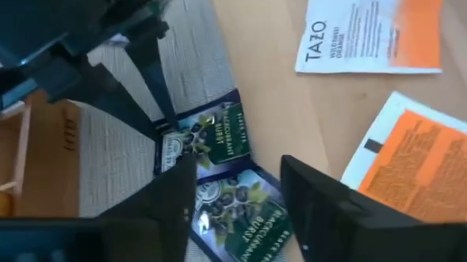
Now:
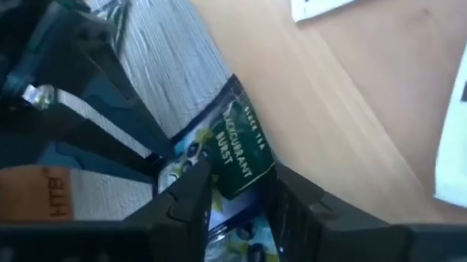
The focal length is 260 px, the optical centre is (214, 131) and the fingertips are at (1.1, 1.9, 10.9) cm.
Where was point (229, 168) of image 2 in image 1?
[218, 146]
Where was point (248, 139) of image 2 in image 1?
[234, 134]
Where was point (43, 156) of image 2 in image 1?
[98, 99]
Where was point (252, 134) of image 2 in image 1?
[238, 131]
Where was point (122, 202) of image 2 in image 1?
[128, 151]
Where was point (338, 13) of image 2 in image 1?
[322, 76]
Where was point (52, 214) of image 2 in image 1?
[65, 147]
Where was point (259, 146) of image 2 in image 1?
[241, 140]
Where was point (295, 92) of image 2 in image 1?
[280, 113]
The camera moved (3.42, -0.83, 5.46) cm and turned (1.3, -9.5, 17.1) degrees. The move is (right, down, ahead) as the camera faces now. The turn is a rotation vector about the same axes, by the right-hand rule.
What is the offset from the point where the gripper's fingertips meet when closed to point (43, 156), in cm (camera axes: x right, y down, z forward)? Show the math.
In image 1: (98, 99)
Lens distortion: small
Without the rotation = (98, 99) rotated by (-1.3, 9.5, -17.1) degrees = (143, 134)
Parallax in x = 143 - 43 = 100 px
Pixels from centre = 143 - 214 = -71 px
Depth = (focal length * move right - pixels from centre * move ahead) / parallax = (260 * 3.42 - (-71) * 5.46) / 100 = (889.2 - (-387.66)) / 100 = 1276.86 / 100 = 12.8 cm
Right of the camera = (x - centre x) * depth / focal length = (43 - 214) * 12.8 / 260 = -8.4 cm
Down from the camera = (y - centre y) * depth / focal length = (156 - 131) * 12.8 / 260 = 1.2 cm
Offset = (right, down, depth) - fingertips = (-8.4, 1.2, 12.8) - (1.1, 1.9, 10.9) = (-9.5, -0.7, 1.9) cm
Is that point where the fingertips would close? no
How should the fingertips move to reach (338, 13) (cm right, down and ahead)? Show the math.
In image 1: (322, 76)
Lens distortion: small
Without the rotation = (322, 76) rotated by (-1.3, 9.5, -17.1) degrees = (353, 40)
Parallax in y = 40 - 13 = 27 px
Pixels from centre = 40 - 131 = -91 px
Depth = (focal length * move down - pixels from centre * move ahead) / parallax = (260 * (-0.83) - (-91) * 5.46) / 27 = (-215.8 - (-496.86)) / 27 = 281.06 / 27 = 10.4 cm
Right of the camera: about 5.1 cm
Down from the camera: about -4.8 cm
Offset = (right, down, depth) - fingertips = (5.1, -4.8, 10.4) - (1.1, 1.9, 10.9) = (4.0, -6.7, -0.5) cm
Is that point where the fingertips would close? no
